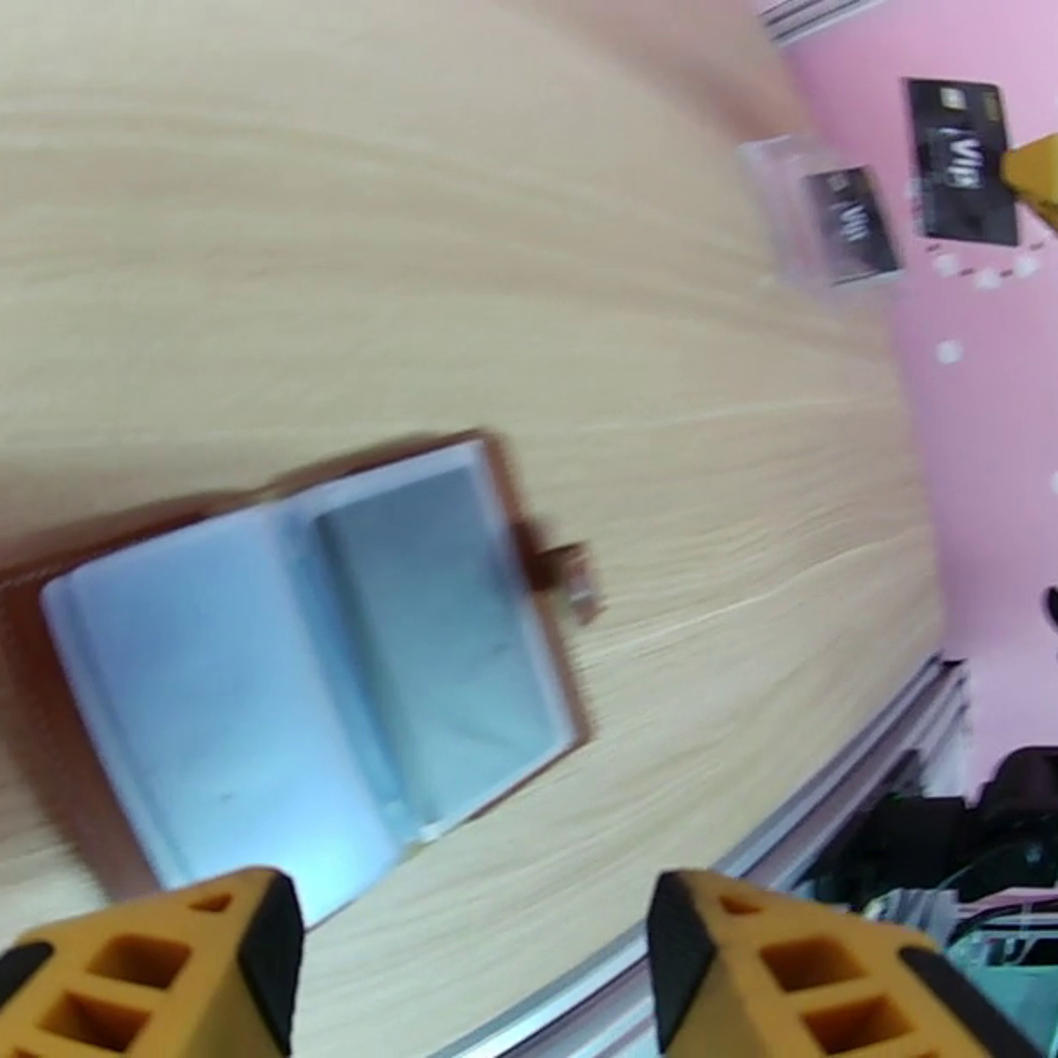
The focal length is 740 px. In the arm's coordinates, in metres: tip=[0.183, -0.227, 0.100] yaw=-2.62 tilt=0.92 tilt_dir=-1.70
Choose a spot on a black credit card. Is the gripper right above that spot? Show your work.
Black credit card: at (956, 115)
Going straight down, the gripper lands at: (249, 815)
Error right in the image ≈ 0.234 m
Error up in the image ≈ 0.274 m
Image right, in the arm's axes = (cos(yaw), sin(yaw)) = (cos(-2.62), sin(-2.62)) = (-0.867, -0.498)
Image up, in the arm's axes = (-sin(yaw), cos(yaw)) = (0.498, -0.867)
Move = error right × image right + error up × image up = 0.234 × (-0.867, -0.498) + 0.274 × (0.498, -0.867) = (-0.066, -0.354) m
Goal = tip + move = (0.183, -0.227) + (-0.066, -0.354) = (0.117, -0.581) m
Length of the move = √((-0.066)² + (-0.354)²) = 0.360 m
Lined up (within 0.02 m)? 0.360 ≥ 0.02, so no
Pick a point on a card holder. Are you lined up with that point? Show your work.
Card holder: at (385, 597)
Going straight down, the gripper lands at: (249, 815)
Error right in the image ≈ 0.036 m
Error up in the image ≈ 0.053 m
Image right, in the arm's axes = (cos(yaw), sin(yaw)) = (cos(-2.62), sin(-2.62)) = (-0.867, -0.498)
Image up, in the arm's axes = (-sin(yaw), cos(yaw)) = (0.498, -0.867)
Move = error right × image right + error up × image up = 0.036 × (-0.867, -0.498) + 0.053 × (0.498, -0.867) = (-0.005, -0.064) m
Goal = tip + move = (0.183, -0.227) + (-0.005, -0.064) = (0.178, -0.291) m
Length of the move = √((-0.005)² + (-0.064)²) = 0.064 m
Lined up (within 0.02 m)? 0.064 ≥ 0.02, so no
